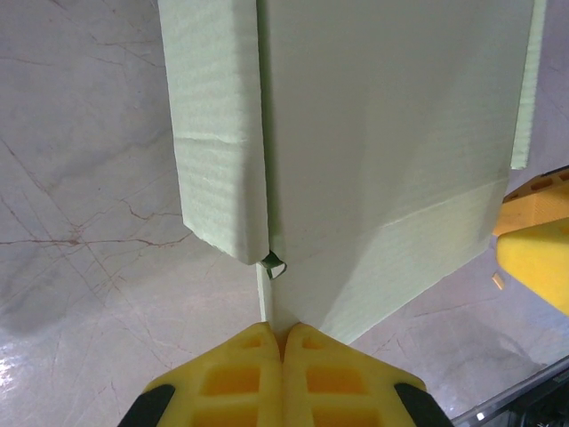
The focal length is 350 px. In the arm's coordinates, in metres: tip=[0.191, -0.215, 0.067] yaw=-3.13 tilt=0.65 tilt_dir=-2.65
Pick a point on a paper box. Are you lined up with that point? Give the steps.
Paper box: at (382, 133)
Where the gripper would land if lowered vertically: (208, 288)
Error right in the image: about 0.029 m
Error up in the image: about 0.056 m
Image right, in the arm's axes = (cos(yaw), sin(yaw)) = (cos(-3.13), sin(-3.13)) = (-1.000, -0.012)
Image up, in the arm's axes = (-sin(yaw), cos(yaw)) = (0.012, -1.000)
Move = error right * image right + error up * image up = 0.029 * (-1.000, -0.012) + 0.056 * (0.012, -1.000) = (-0.028, -0.056) m
New position = tip + move = (0.191, -0.215) + (-0.028, -0.056) = (0.163, -0.271) m
Length of the move = sqrt((-0.028)^2 + (-0.056)^2) = 0.063 m
Lined up (within 0.02 m)? 0.063 >= 0.02, so no
